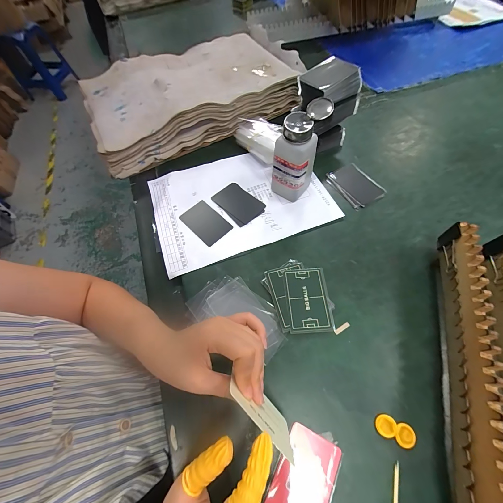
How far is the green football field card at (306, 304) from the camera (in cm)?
32.4
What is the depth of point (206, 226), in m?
0.40
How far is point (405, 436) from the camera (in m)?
0.25
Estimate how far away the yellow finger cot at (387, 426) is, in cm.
25.6
